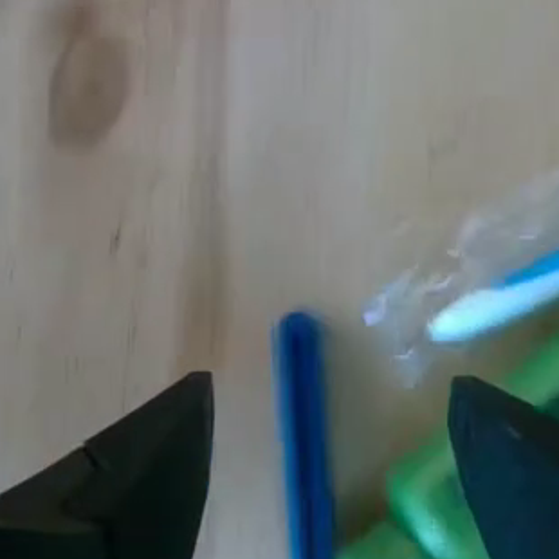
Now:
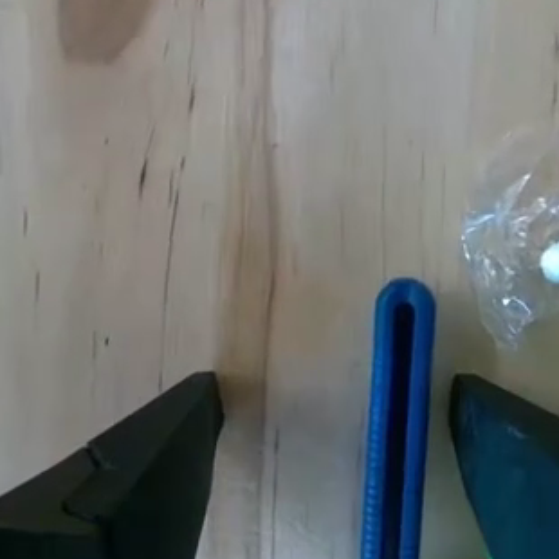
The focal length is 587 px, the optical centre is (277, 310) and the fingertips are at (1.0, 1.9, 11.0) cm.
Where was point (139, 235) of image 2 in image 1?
[111, 283]
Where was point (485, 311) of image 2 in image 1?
[387, 360]
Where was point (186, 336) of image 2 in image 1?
[146, 360]
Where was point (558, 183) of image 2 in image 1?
[445, 264]
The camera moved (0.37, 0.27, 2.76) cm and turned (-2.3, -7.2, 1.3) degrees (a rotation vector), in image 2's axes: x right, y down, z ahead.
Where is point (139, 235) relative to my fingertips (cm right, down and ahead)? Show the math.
In image 1: (111, 283)
Lens distortion: small
Without the rotation = (111, 283) rotated by (2.3, 7.2, -1.3) degrees = (187, 263)
Disparity in x = 187 - 139 = 48 px
Pixels from centre = 187 - 277 = -90 px
Depth = (focal length * move right - pixels from centre * move ahead) / disparity = (587 * 0.37 - (-90) * 2.76) / 48 = (217.19 - (-248.4)) / 48 = 465.59 / 48 = 9.7 cm
Right of the camera = (x - centre x) * depth / focal length = (139 - 277) * 9.7 / 587 = -2.3 cm
Down from the camera = (y - centre y) * depth / focal length = (235 - 310) * 9.7 / 587 = -1.2 cm
Offset = (right, down, depth) - fingertips = (-2.3, -1.2, 9.7) - (1.0, 1.9, 11.0) = (-3.3, -3.1, -1.3) cm
Is that point where the fingertips would close? no
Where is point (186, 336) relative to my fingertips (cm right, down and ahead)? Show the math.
In image 1: (146, 360)
Lens distortion: small
Without the rotation = (146, 360) rotated by (2.3, 7.2, -1.3) degrees = (223, 338)
Disparity in x = 223 - 186 = 37 px
Pixels from centre = 223 - 277 = -54 px
Depth = (focal length * move right - pixels from centre * move ahead) / disparity = (587 * 0.37 - (-54) * 2.76) / 37 = (217.19 - (-149.04)) / 37 = 366.23 / 37 = 9.9 cm
Right of the camera = (x - centre x) * depth / focal length = (186 - 277) * 9.9 / 587 = -1.5 cm
Down from the camera = (y - centre y) * depth / focal length = (336 - 310) * 9.9 / 587 = 0.4 cm
Offset = (right, down, depth) - fingertips = (-1.5, 0.4, 9.9) - (1.0, 1.9, 11.0) = (-2.5, -1.5, -1.1) cm
Is that point where the fingertips would close? maybe
